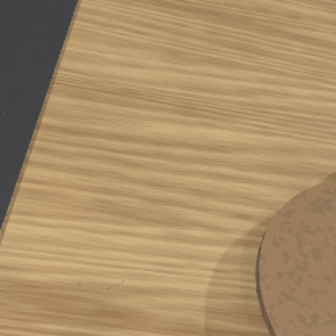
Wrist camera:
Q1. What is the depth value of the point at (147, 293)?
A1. approx. 0.153 m

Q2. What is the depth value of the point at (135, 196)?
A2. approx. 0.173 m

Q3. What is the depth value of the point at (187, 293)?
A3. approx. 0.154 m

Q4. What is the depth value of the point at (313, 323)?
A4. approx. 0.149 m

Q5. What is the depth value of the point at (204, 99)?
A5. approx. 0.206 m

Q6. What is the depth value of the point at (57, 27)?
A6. approx. 1.543 m

